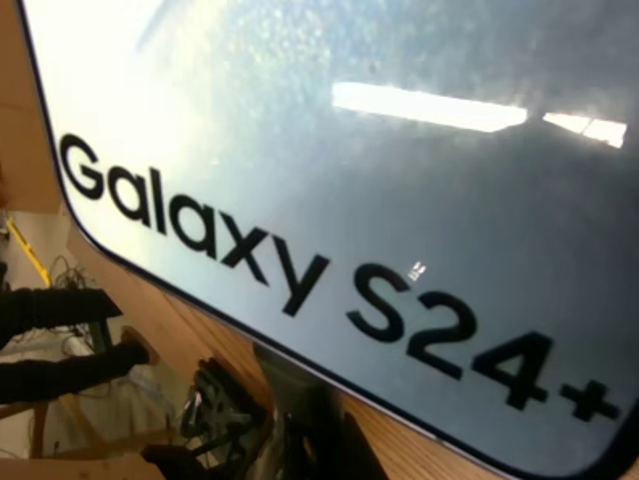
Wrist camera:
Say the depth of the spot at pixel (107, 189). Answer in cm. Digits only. 6.4
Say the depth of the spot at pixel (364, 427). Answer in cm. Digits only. 43.4
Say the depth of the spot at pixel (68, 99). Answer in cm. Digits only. 6.1
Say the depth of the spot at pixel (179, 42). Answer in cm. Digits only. 4.9
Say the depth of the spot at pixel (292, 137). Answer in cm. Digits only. 4.8
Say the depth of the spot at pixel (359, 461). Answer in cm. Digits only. 7.1
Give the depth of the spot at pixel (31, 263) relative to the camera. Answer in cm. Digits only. 270.6
